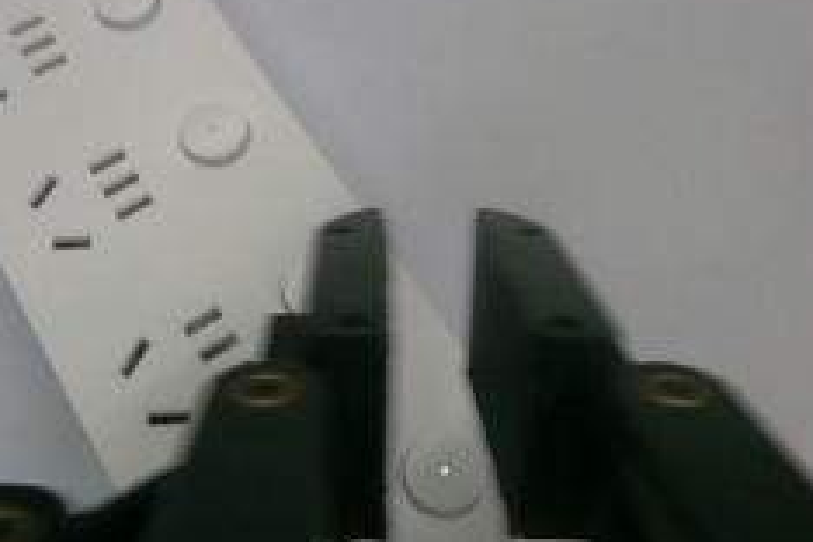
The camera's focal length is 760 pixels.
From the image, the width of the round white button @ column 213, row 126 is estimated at 0.014 m.
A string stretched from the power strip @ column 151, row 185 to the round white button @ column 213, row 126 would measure 0.018 m.
